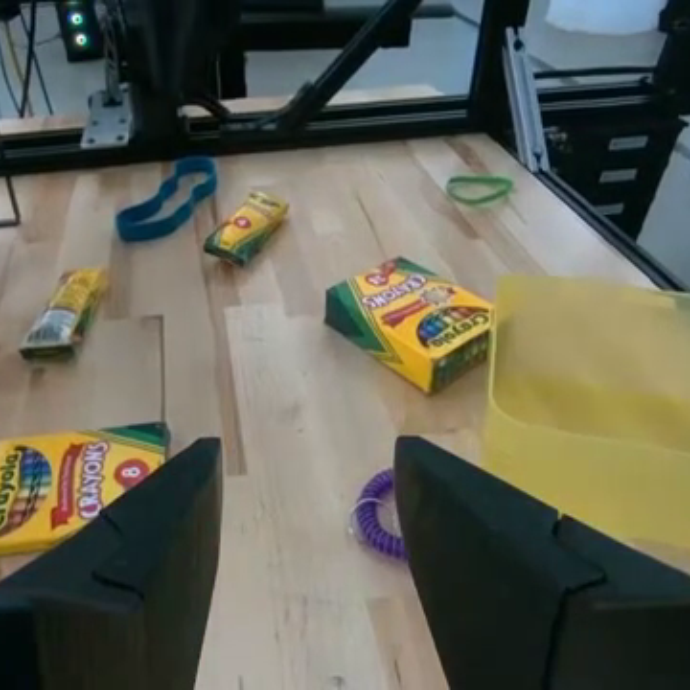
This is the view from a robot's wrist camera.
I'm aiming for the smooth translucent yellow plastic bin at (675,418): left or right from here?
From the hand's current position, the smooth translucent yellow plastic bin at (675,418) is to the right.
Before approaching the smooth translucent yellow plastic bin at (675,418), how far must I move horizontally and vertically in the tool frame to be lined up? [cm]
To center the smooth translucent yellow plastic bin at (675,418) on the tool axis, the gripper moves 23.1 cm right and 10.3 cm down.
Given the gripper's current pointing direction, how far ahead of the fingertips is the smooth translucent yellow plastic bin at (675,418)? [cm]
The axial distance from the jaws to the smooth translucent yellow plastic bin at (675,418) is 22.5 cm.
